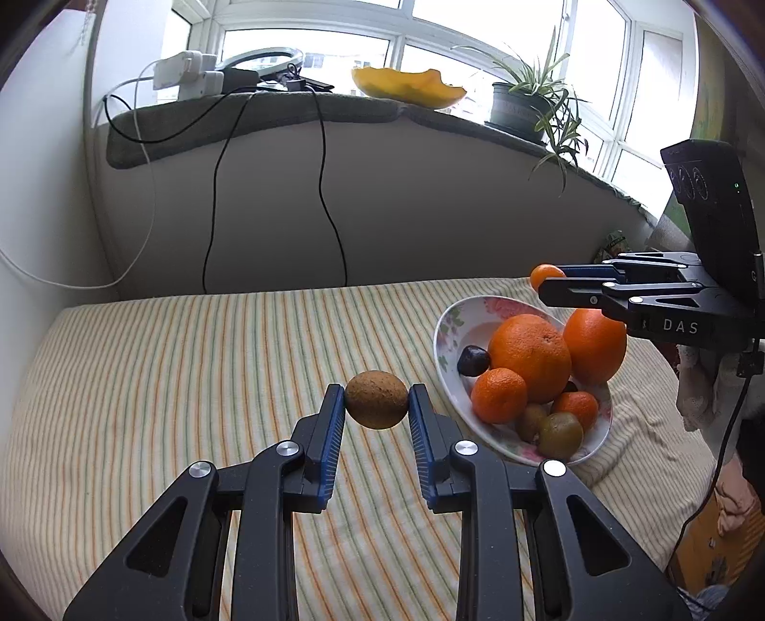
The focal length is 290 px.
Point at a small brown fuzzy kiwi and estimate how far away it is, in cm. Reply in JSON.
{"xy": [377, 399], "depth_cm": 11.2}
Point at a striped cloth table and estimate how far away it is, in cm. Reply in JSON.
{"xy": [191, 382], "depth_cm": 18.7}
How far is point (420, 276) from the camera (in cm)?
56.1
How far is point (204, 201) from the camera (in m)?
0.332
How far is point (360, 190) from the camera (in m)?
0.408
